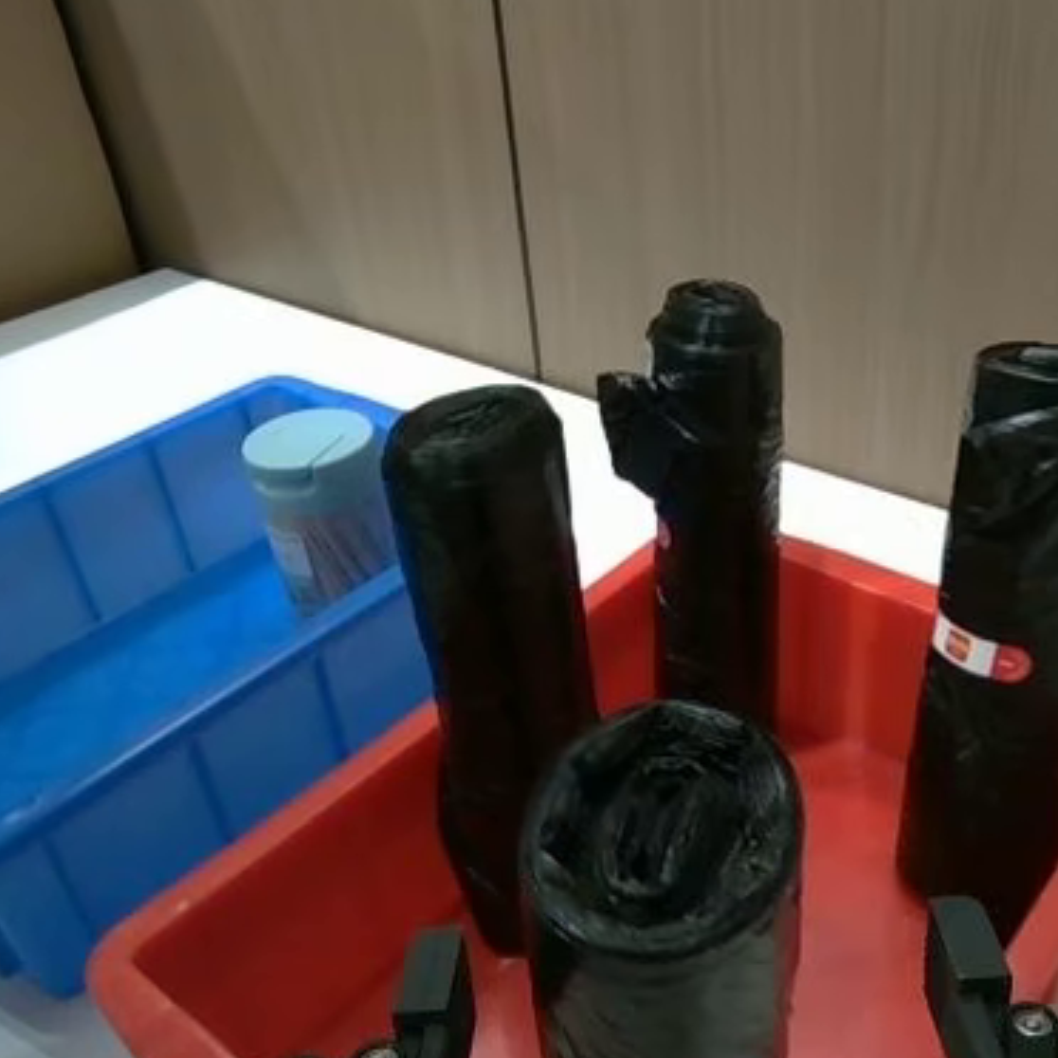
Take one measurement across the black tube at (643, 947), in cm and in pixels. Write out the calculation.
Actual span: about 3.6 cm
Endpoints: (529, 954), (796, 938)
Apparent span = sqrt((796 - 529)^2 + (954 - 938)^2) = 267 px
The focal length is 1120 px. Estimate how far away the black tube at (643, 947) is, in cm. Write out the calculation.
Depth = focal length * actual span / apparent span = 1120 * 3.6 / 267 = 15.1 cm
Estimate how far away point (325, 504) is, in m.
0.415
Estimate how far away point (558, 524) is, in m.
0.259
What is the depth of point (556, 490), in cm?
25.6
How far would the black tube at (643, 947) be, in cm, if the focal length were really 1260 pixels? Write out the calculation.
Depth = focal length * actual span / apparent span = 1260 * 3.6 / 267 = 17.0 cm
